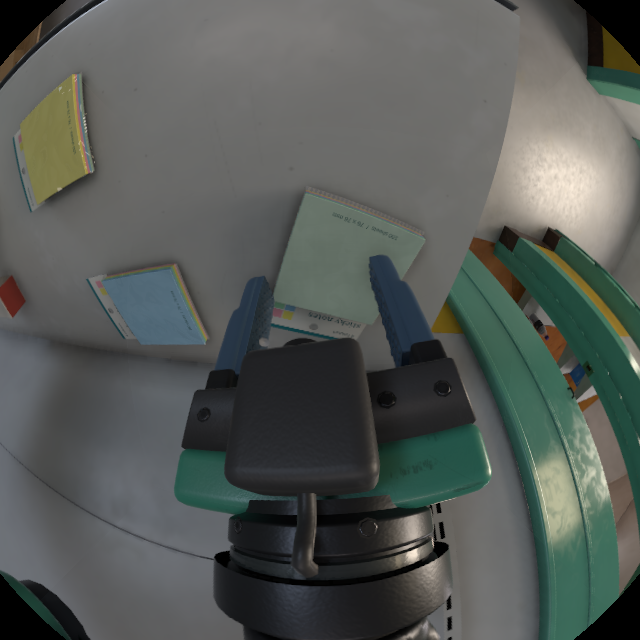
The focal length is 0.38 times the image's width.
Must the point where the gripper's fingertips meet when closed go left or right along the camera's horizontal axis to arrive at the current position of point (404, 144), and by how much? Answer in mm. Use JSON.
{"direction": "right", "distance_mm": 46}

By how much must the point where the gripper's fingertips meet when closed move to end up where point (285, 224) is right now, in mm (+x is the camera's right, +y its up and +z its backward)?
(-20, 35, -11)

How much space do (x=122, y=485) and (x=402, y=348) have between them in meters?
0.235

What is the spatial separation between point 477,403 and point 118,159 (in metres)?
0.503

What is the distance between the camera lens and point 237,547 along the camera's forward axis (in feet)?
0.116

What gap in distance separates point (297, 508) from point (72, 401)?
11.94 inches

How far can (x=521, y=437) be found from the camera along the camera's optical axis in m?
0.250

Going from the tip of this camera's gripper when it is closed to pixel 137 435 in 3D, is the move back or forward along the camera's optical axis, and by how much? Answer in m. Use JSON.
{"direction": "forward", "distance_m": 0.034}

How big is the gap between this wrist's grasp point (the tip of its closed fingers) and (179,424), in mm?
174

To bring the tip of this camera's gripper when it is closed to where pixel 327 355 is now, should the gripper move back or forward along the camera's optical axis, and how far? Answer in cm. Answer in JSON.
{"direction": "back", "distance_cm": 8.0}

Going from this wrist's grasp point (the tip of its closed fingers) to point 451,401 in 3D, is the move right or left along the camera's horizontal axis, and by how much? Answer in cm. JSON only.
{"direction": "right", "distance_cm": 3.2}

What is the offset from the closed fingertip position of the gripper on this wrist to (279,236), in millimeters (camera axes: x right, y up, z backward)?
(-24, 30, -16)

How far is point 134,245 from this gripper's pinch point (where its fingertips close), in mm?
137

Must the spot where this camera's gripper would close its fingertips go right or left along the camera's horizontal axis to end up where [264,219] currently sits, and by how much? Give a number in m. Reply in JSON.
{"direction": "left", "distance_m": 0.032}

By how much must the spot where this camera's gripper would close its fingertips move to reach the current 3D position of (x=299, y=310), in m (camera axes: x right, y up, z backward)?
(-0.015, -0.014, -0.057)

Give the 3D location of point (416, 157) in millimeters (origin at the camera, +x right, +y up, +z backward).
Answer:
(53, 90, -108)

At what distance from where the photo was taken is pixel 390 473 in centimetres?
4.2

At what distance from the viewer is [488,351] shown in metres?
0.384

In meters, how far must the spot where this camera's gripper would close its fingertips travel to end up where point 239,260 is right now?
0.061

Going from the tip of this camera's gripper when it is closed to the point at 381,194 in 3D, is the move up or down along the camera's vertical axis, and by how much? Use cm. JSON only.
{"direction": "up", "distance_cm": 5.0}
